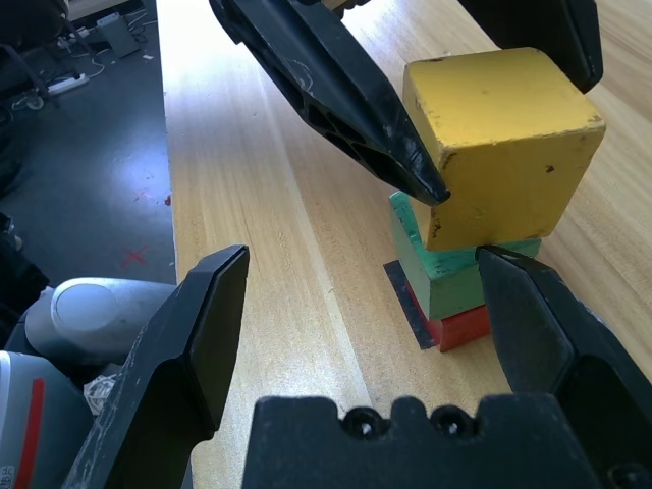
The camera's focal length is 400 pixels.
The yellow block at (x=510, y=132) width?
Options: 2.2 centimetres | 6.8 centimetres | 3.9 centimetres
3.9 centimetres
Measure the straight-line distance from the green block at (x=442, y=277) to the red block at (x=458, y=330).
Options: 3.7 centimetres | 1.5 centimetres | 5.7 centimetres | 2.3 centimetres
5.7 centimetres
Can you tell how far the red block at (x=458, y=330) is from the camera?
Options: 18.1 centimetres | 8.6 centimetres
18.1 centimetres
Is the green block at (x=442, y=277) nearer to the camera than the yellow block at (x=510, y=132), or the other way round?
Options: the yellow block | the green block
the yellow block
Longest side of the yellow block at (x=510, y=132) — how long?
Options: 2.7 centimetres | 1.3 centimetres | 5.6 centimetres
5.6 centimetres
